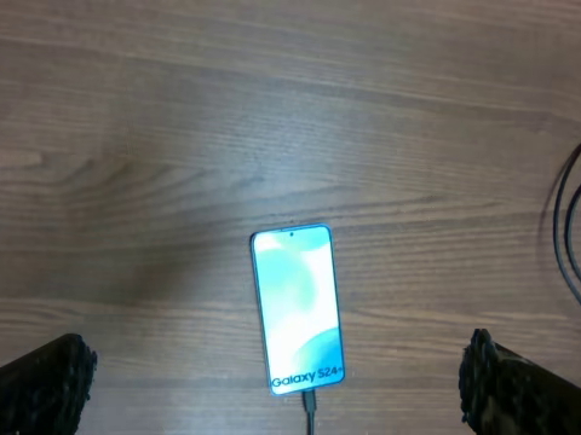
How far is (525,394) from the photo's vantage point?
0.249 feet

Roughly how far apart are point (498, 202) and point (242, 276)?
0.918ft

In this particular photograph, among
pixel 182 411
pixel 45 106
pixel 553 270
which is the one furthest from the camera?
pixel 553 270

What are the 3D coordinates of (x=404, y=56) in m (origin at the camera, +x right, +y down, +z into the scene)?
(0.111, -0.158, 0.386)

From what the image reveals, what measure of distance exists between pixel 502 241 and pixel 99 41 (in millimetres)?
437

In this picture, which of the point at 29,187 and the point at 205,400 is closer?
the point at 29,187

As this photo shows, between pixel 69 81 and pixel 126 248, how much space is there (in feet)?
0.485

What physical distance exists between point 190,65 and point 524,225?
0.381 m

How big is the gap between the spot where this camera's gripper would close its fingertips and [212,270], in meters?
0.274

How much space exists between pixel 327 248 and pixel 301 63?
0.174 m

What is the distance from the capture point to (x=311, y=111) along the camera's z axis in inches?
14.50

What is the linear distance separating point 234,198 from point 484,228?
0.266 metres

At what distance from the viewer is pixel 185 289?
1.168 ft

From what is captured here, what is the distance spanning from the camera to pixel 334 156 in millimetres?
377

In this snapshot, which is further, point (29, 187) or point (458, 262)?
point (458, 262)

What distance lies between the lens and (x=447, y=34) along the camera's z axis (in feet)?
1.295

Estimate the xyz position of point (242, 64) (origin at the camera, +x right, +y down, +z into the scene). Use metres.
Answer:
(-0.043, -0.137, 0.351)

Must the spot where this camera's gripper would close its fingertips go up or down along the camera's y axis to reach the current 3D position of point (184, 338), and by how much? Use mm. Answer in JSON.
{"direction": "down", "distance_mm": 78}

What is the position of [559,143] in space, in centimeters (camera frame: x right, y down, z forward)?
(29.4, -8.1, 43.3)

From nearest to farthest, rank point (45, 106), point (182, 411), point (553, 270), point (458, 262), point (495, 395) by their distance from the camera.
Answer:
point (495, 395)
point (45, 106)
point (182, 411)
point (458, 262)
point (553, 270)

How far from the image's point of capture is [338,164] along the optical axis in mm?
378

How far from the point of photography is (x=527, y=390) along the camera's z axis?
0.247 feet

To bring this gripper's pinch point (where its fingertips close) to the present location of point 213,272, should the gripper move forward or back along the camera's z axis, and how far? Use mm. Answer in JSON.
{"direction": "forward", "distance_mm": 265}

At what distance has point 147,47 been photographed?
0.332 metres

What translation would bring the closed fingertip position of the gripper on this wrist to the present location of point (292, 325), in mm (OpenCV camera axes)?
(5, 69, 277)

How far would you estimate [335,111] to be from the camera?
37.4 cm
